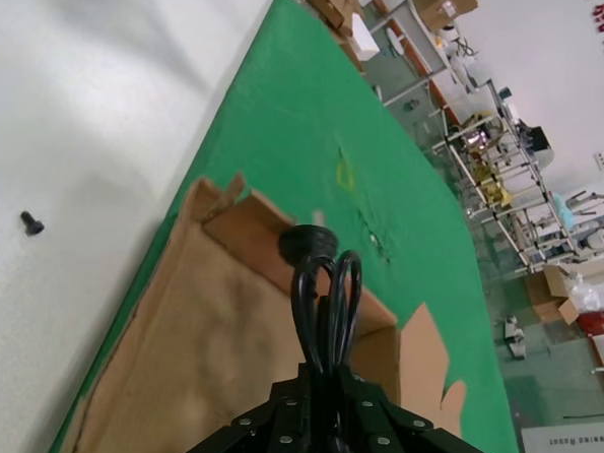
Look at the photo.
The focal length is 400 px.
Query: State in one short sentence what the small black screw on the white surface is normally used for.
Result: It is normally used to fasten parts together.
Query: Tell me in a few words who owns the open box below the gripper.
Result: Can't tell from the photo.
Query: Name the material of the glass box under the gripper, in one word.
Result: Cardboard, not glass.
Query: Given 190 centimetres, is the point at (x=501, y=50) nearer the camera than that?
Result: no
